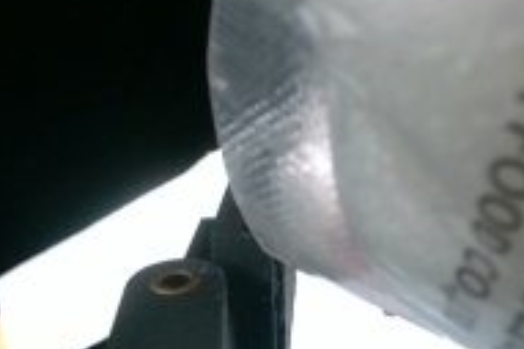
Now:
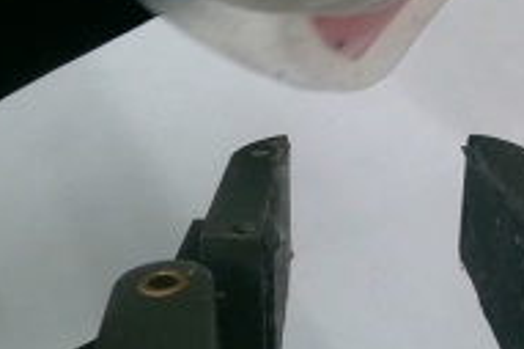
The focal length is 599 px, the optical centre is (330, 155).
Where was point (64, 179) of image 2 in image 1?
hidden
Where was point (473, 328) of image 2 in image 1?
out of view
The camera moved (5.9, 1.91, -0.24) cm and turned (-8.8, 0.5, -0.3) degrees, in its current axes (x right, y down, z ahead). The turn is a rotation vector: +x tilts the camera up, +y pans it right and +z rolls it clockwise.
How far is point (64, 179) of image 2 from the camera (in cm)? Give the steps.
Match in image 1: hidden, so can't triangulate
Depth ≈ 32.0 cm
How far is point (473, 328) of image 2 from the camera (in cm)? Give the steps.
Match in image 1: out of view, so can't triangulate
Depth ≈ 21.2 cm
